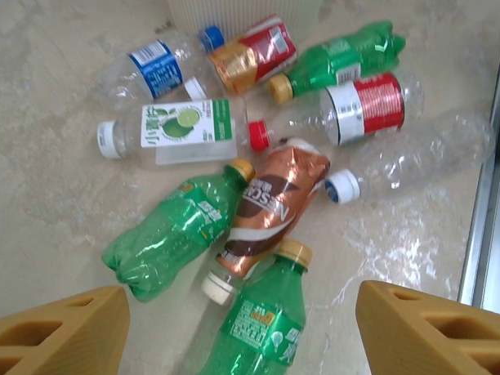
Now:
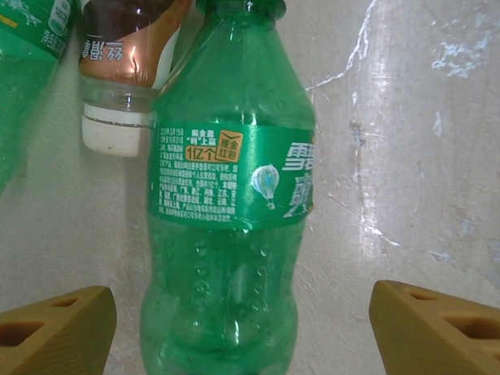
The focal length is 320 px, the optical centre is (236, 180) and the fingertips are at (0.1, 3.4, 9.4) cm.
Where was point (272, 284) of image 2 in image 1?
out of view
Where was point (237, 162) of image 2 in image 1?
[269, 326]
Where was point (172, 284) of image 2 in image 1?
[220, 367]
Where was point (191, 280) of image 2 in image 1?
[229, 368]
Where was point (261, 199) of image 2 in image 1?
[272, 345]
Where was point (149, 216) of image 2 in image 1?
[221, 333]
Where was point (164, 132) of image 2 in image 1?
[245, 301]
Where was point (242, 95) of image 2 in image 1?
[279, 299]
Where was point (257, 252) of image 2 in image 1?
[263, 368]
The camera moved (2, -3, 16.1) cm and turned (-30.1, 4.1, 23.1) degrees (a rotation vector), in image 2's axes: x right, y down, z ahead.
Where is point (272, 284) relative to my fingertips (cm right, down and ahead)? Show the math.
Match in image 1: out of view, so can't triangulate
Depth by eye ≈ 10.5 cm
Right of the camera = (x − centre x) × depth / focal length = (272 − 236) × 10.5 / 320 = 1.2 cm
Down from the camera = (y − centre y) × depth / focal length = (284 − 180) × 10.5 / 320 = 3.4 cm
From the fingertips = (right, down, depth) − fingertips = (1.2, 3.4, 10.5) − (0.1, 3.4, 9.4) = (1.1, 0.0, 1.1) cm
If I closed now, would that point be between the fingertips? maybe
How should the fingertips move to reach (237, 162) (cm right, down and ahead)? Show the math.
Match in image 1: (269, 326)
Lens distortion: small, but the point shifts too little to triangulate reliably
Depth by eye ≈ 9.3 cm
Right of the camera = (x − centre x) × depth / focal length = (237 − 236) × 9.3 / 320 = 0.0 cm
Down from the camera = (y − centre y) × depth / focal length = (162 − 180) × 9.3 / 320 = -0.5 cm
From the fingertips = (right, down, depth) − fingertips = (0.0, -0.5, 9.3) − (0.1, 3.4, 9.4) = (-0.1, -3.9, -0.1) cm
If I closed now, would that point be between the fingertips? no
